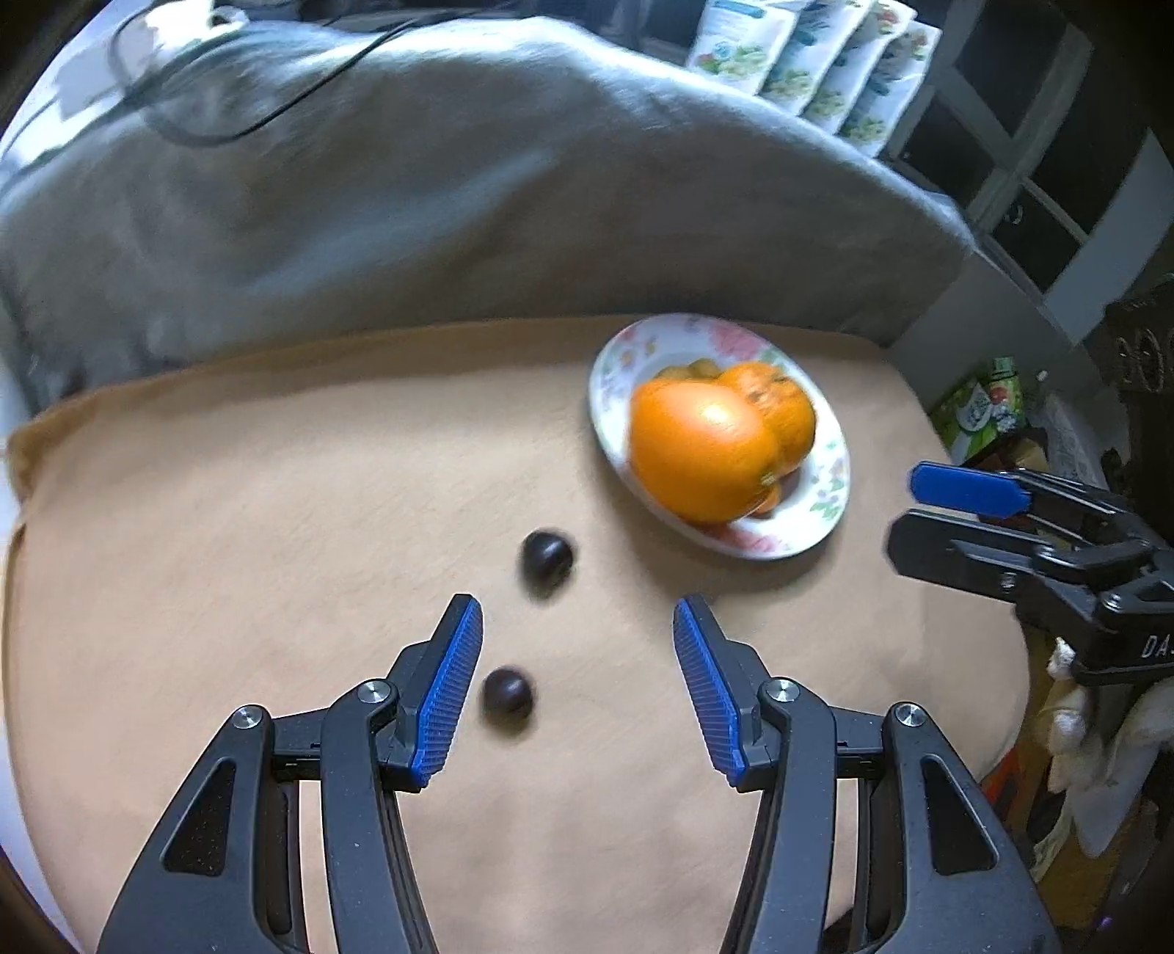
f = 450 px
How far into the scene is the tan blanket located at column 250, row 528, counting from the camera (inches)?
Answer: 7.0
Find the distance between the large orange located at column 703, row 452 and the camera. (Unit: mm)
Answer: 184
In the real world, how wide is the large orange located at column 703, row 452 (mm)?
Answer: 69
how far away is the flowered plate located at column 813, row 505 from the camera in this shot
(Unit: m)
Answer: 0.248
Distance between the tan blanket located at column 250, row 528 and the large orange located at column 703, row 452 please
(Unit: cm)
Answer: 21.9
